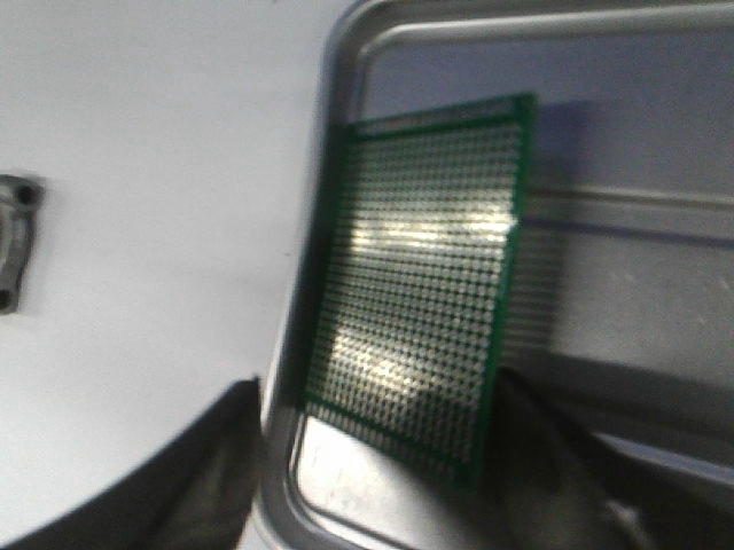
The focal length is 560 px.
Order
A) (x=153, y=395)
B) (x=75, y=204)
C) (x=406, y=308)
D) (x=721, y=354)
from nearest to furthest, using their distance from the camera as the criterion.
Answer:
1. (x=721, y=354)
2. (x=406, y=308)
3. (x=153, y=395)
4. (x=75, y=204)

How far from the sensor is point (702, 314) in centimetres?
11.5

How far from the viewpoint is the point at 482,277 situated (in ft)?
0.434

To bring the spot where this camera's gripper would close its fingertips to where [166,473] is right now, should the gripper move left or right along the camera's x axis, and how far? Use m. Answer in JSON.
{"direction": "left", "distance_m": 0.030}

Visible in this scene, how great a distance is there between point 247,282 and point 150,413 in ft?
0.175

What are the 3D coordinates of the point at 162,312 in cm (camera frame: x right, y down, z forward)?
(-6.6, 1.6, 18.5)

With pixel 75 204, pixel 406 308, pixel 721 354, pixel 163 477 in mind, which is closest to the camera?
pixel 163 477

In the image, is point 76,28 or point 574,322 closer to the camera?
point 574,322

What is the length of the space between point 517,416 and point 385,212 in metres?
0.072

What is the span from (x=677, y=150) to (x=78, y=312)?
0.630 feet

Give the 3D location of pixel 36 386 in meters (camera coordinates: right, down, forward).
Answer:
(-0.119, 0.045, 0.207)

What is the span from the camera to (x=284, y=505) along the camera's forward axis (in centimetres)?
15.0

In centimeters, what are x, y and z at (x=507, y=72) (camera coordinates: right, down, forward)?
(3.6, -4.7, 14.2)

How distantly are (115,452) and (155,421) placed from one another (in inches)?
0.77

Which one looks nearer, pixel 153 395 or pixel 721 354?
pixel 721 354

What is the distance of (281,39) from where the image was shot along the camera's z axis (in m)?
0.181

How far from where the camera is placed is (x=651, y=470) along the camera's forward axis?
0.113 m

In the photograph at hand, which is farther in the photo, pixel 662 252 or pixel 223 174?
pixel 223 174

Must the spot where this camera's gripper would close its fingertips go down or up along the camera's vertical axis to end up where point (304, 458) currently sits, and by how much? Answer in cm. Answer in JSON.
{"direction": "down", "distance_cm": 2.0}

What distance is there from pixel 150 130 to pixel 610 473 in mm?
182

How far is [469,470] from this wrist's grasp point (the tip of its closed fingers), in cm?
2.6

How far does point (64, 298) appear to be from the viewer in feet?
0.682

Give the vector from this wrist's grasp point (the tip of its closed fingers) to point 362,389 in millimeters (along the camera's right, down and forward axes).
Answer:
(-3, 0, 26)

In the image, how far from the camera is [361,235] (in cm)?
15.3

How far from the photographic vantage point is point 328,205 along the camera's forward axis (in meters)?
0.157

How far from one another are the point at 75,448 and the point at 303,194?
11.9 centimetres

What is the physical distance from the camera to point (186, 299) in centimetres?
18.2
